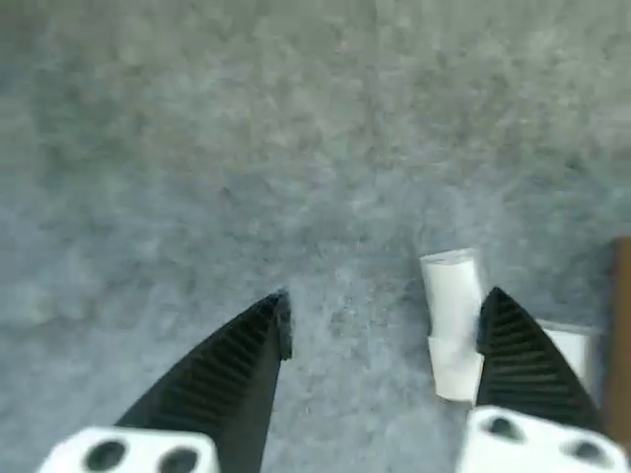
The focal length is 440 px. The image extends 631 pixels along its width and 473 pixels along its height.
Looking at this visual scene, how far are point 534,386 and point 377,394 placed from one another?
0.060 meters

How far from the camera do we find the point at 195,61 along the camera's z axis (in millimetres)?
146

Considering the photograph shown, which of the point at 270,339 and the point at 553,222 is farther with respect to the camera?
the point at 553,222

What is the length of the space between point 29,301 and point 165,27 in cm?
10.0

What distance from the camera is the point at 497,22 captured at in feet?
0.466

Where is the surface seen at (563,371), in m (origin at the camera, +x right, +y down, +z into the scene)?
(0.051, 0.027, 0.091)

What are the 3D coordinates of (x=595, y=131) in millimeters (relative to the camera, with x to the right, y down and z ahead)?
(88, -33, 139)

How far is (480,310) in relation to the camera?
125 millimetres

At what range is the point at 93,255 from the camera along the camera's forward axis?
145 millimetres

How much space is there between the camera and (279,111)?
144 mm

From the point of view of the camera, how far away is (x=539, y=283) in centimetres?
13.8

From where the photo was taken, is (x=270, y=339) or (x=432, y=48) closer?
(x=270, y=339)

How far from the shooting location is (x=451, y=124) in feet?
0.463

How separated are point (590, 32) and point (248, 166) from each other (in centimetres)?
11.6

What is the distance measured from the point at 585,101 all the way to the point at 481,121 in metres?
0.032

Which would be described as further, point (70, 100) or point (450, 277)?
point (70, 100)

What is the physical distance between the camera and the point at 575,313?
0.137 m

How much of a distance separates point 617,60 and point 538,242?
6.3 centimetres

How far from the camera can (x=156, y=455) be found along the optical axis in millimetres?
72

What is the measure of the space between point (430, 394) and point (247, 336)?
6.3 cm

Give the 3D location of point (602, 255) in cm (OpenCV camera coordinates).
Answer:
(8.9, 0.6, 13.7)
